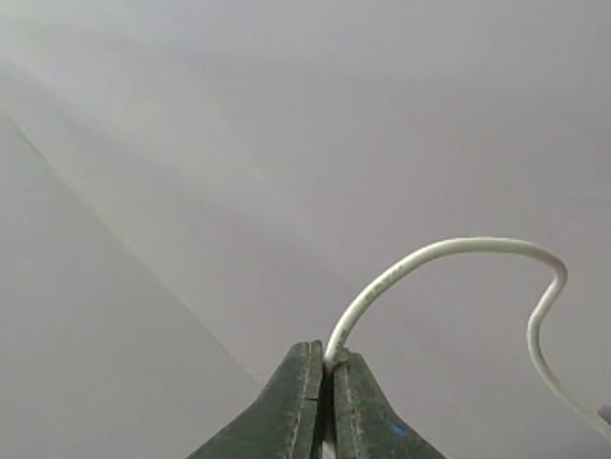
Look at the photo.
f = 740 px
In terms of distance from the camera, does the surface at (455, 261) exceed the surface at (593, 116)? Yes.
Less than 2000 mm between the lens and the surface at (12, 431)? Yes.
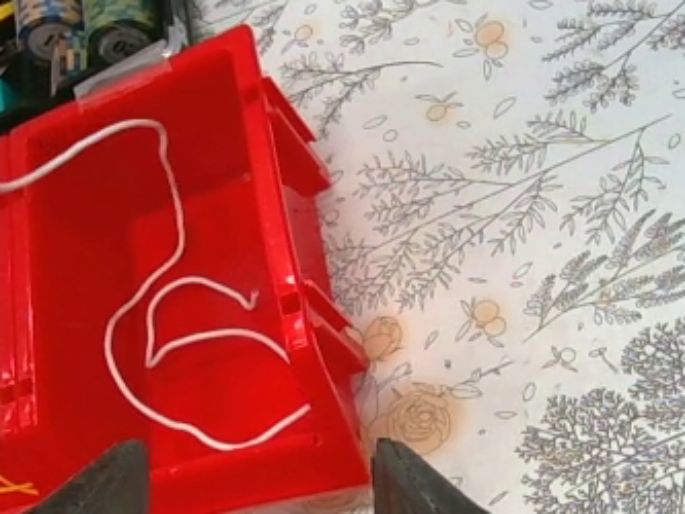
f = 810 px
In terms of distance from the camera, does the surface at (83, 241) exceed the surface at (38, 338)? Yes.
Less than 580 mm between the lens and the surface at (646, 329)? Yes.
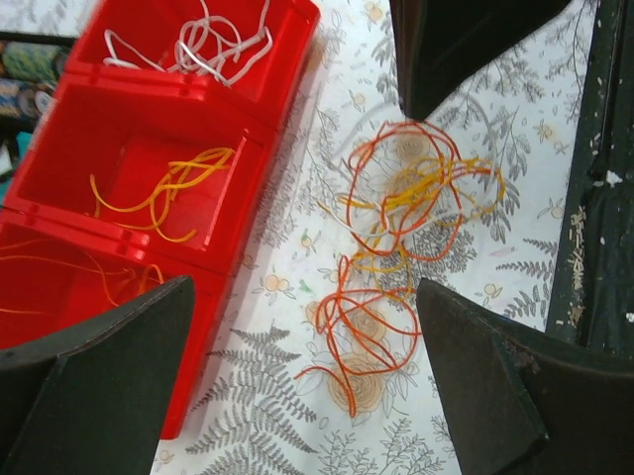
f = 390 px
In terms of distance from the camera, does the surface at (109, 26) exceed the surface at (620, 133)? Yes.
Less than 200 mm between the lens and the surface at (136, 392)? Yes.
